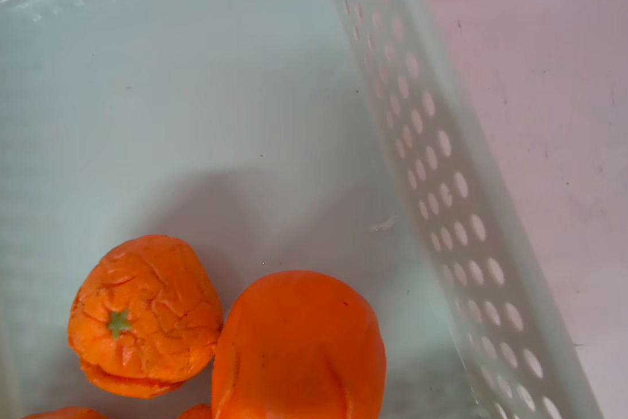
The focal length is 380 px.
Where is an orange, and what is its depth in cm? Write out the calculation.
Location: (299, 365)
Edge pixels: (213, 371), (385, 375)
Span in pixels = sqrt((385 - 213)^2 + (375 - 371)^2) = 172 px
Actual span: about 6.3 cm
Distance = focal length * actual span / span in pixels = 380 * 6.3 / 172 = 13.9 cm
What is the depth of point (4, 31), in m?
0.235
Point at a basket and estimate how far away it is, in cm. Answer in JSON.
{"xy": [67, 70], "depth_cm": 22.8}
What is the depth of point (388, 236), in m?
0.196
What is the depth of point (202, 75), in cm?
21.9
